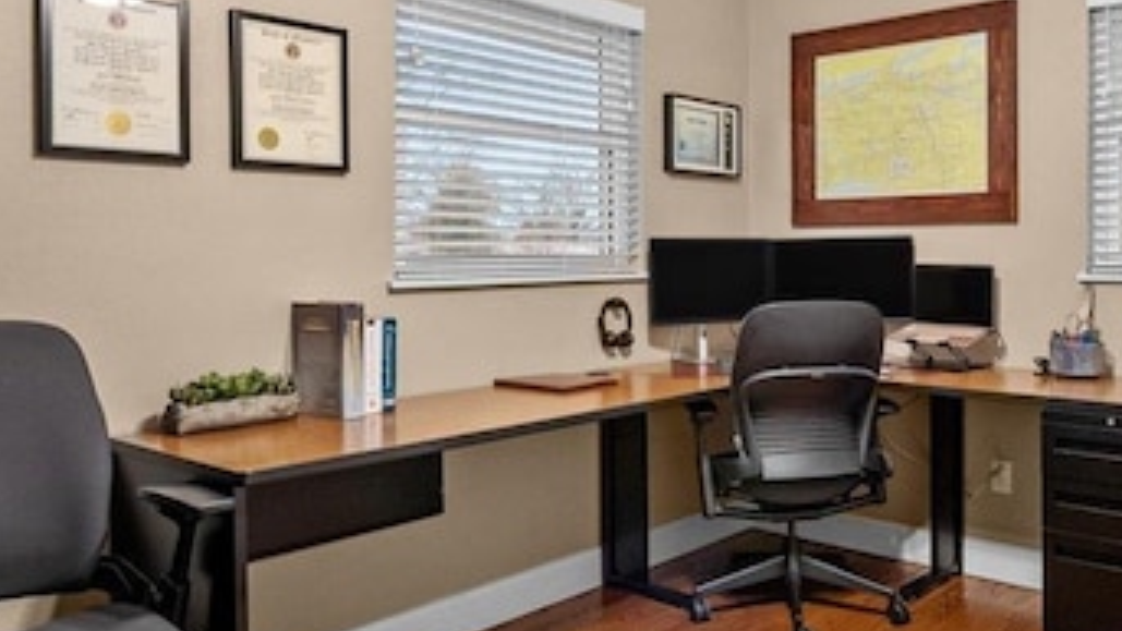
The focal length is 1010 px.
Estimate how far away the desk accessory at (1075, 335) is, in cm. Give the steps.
Edge pixels: (1086, 285), (1086, 380)
Actual size ≈ 31.9 cm
Size in the image = 380 - 285 = 95 px
Depth = focal length · actual size / size in the image = 1010 · 31.9 / 95 = 339.1 cm
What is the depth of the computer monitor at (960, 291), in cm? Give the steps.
Edge pixels: (913, 296), (998, 296)
Actual size ≈ 31.3 cm
Size in the image = 998 - 913 = 85 px
Depth = focal length · actual size / size in the image = 1010 · 31.3 / 85 = 371.9 cm
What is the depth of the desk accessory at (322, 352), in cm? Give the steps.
Edge pixels: (328, 301), (327, 417)
Actual size ≈ 30.5 cm
Size in the image = √((328 - 327)² + (417 - 301)²) = 116 px
Depth = focal length · actual size / size in the image = 1010 · 30.5 / 116 = 265.6 cm
